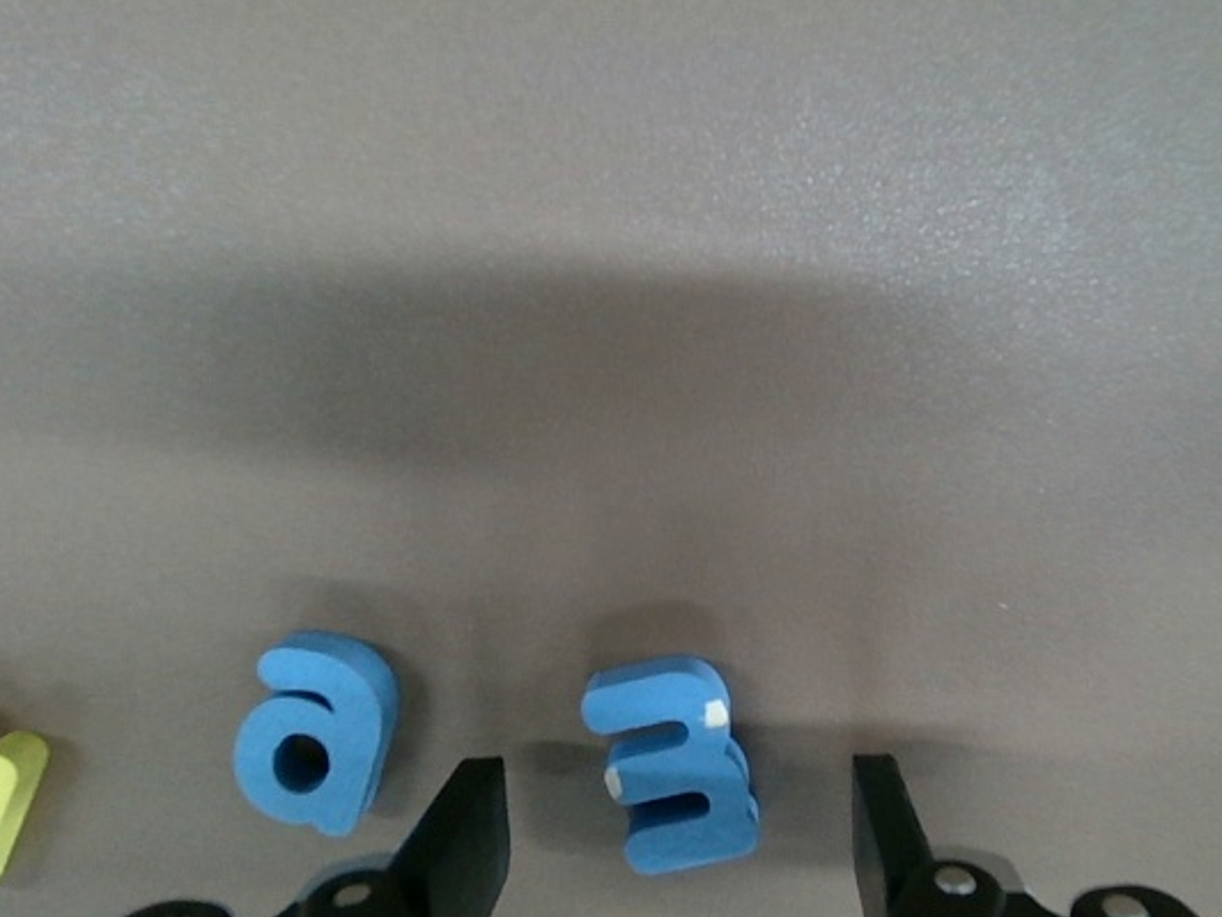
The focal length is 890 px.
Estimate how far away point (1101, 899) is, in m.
0.106
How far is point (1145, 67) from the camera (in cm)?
13.2
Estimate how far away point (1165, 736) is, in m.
0.154
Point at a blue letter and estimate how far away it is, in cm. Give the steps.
Position in the image: (669, 764)
Edge pixels: (644, 662), (700, 866)
Span in the image = √((700 - 644)² + (866 - 662)²) = 212 px
Actual span ≈ 3.7 cm
Depth = focal length × actual span / span in the image = 890 × 3.7 / 212 = 15.5 cm
